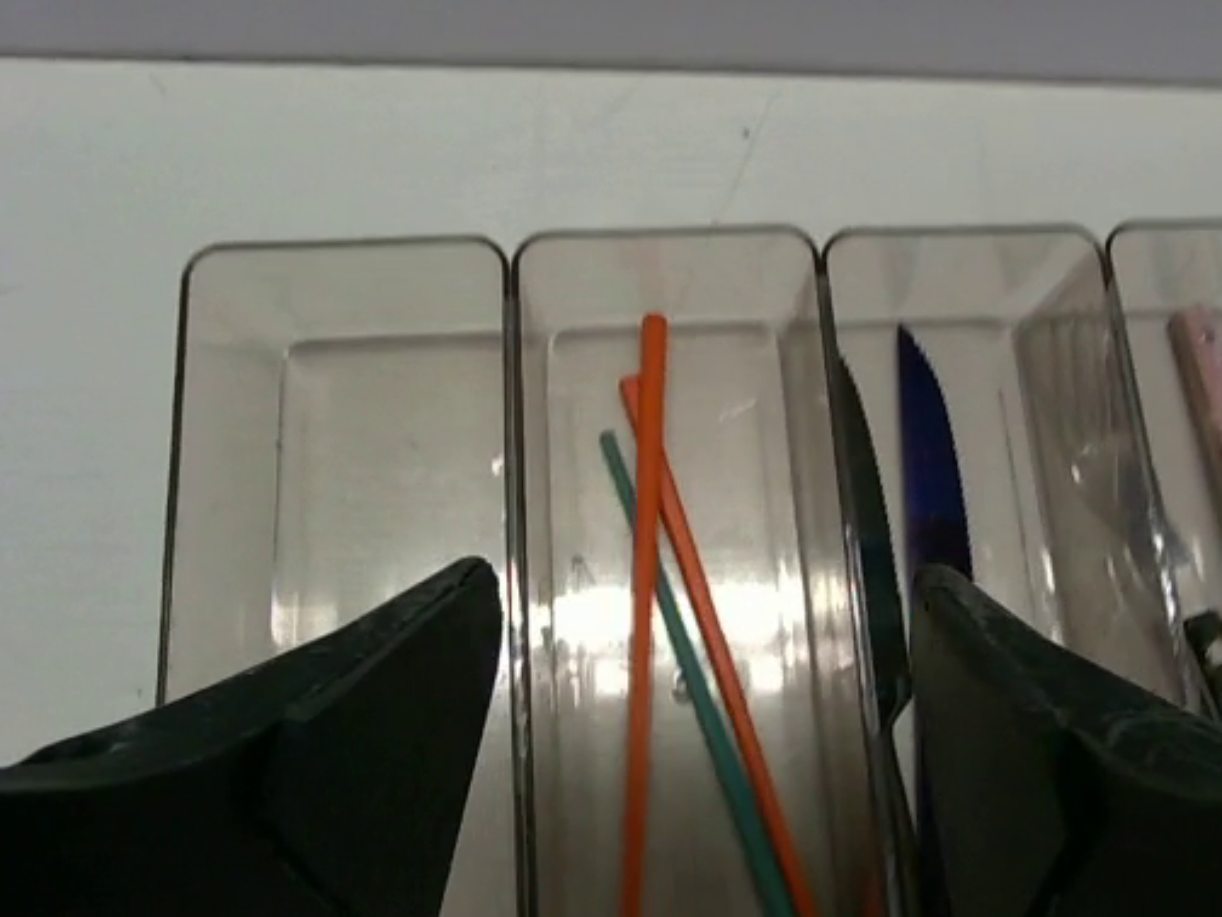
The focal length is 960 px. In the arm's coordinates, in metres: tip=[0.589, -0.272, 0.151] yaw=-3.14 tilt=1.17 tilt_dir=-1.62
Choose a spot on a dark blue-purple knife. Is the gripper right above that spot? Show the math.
Dark blue-purple knife: pixel (934, 491)
Where the gripper would land: (663, 660)
Error right in the picture ≈ 0.081 m
Error up in the picture ≈ 0.052 m
Picture right, in the arm's axes = (cos(yaw), sin(yaw)) = (cos(-3.14), sin(-3.14)) = (-1.000, -0.002)
Picture up, in the arm's axes = (-sin(yaw), cos(yaw)) = (0.002, -1.000)
Move = error right × picture right + error up × picture up = 0.081 × (-1.000, -0.002) + 0.052 × (0.002, -1.000) = (-0.081, -0.052) m
Goal = tip + move = (0.589, -0.272) + (-0.081, -0.052) = (0.508, -0.324) m
Length of the move = √((-0.081)² + (-0.052)²) = 0.096 m
Lined up (within 0.02 m)? 0.096 ≥ 0.02, so no
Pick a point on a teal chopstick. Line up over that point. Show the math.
Teal chopstick: pixel (735, 787)
Where the gripper would land: (663, 660)
Error right in the picture ≈ 0.021 m
Error up in the picture ≈ -0.035 m
Picture right, in the arm's axes = (cos(yaw), sin(yaw)) = (cos(-3.14), sin(-3.14)) = (-1.000, -0.002)
Picture up, in the arm's axes = (-sin(yaw), cos(yaw)) = (0.002, -1.000)
Move = error right × picture right + error up × picture up = 0.021 × (-1.000, -0.002) + (-0.035) × (0.002, -1.000) = (-0.021, 0.035) m
Goal = tip + move = (0.589, -0.272) + (-0.021, 0.035) = (0.568, -0.237) m
Length of the move = √((-0.021)² + 0.035²) = 0.041 m
Already lined up (within 0.02 m)? 0.041 ≥ 0.02, so no
